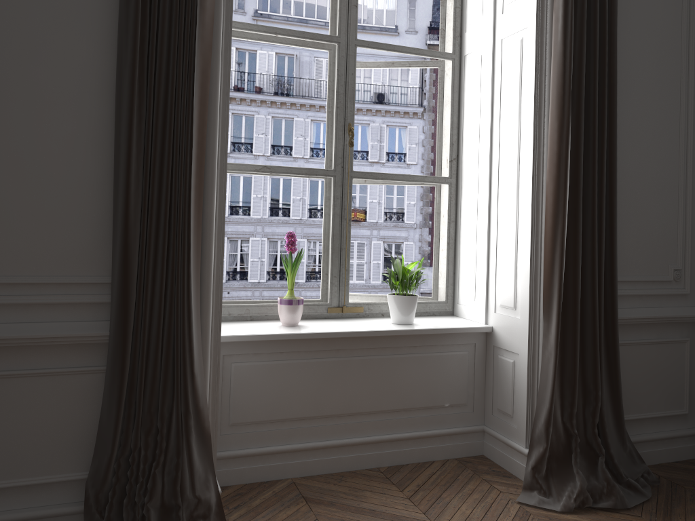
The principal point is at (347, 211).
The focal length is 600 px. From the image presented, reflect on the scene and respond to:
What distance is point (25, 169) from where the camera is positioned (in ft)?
7.09

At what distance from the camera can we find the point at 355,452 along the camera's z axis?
295cm

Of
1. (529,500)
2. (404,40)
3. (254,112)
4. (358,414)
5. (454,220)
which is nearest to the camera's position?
(529,500)

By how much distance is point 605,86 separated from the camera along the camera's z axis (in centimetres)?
291

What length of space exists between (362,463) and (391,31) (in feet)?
15.5

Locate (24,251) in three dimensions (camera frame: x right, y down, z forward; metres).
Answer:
(-1.16, 0.14, 2.16)

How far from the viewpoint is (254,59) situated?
19.9 feet

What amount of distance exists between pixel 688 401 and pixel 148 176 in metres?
3.01

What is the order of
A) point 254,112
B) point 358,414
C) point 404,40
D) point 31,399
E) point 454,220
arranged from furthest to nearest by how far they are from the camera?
point 404,40 → point 254,112 → point 454,220 → point 358,414 → point 31,399

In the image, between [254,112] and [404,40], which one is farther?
[404,40]

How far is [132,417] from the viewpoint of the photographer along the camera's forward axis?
217cm

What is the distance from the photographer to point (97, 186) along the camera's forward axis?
2.24 metres

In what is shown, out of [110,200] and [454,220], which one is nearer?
[110,200]

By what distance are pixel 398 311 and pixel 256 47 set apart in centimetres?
383

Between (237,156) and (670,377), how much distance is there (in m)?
4.21

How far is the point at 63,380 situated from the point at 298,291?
401 cm

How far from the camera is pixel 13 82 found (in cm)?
215

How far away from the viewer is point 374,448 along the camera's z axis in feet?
9.81

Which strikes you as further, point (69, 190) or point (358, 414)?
point (358, 414)

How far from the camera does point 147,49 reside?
2.26m

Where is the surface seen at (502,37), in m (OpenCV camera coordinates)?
(0.83, -0.93, 3.21)

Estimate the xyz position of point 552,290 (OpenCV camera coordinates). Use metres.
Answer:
(0.96, 0.37, 2.81)

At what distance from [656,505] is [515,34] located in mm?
2323
